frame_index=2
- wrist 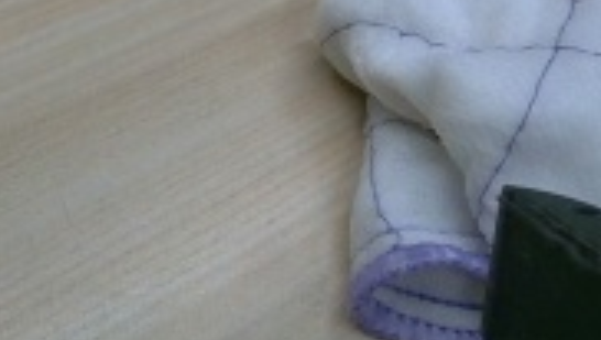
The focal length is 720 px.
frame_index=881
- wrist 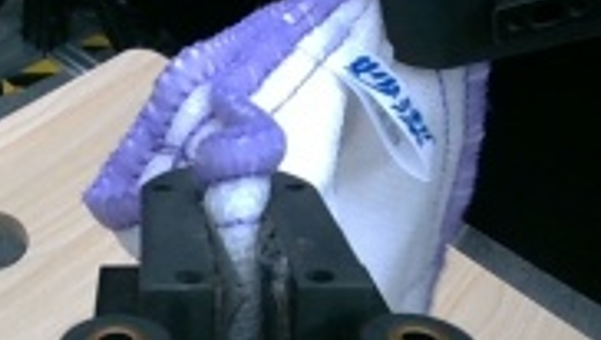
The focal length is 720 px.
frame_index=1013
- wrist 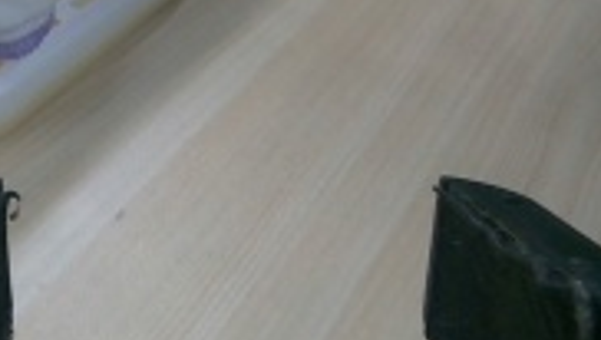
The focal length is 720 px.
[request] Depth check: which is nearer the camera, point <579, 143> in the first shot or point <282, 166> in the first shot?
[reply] Point <579, 143> in the first shot
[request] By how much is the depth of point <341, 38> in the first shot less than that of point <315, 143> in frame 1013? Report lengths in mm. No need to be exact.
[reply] 125mm
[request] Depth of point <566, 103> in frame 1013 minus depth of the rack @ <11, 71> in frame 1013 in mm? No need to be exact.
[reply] Approx. 130mm
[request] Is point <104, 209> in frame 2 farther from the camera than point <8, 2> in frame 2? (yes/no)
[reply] No
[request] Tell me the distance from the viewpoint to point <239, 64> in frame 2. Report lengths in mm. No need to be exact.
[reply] Approx. 166mm
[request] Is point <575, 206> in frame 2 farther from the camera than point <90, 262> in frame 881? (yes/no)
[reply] No
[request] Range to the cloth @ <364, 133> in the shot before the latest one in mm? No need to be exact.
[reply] Approx. 114mm
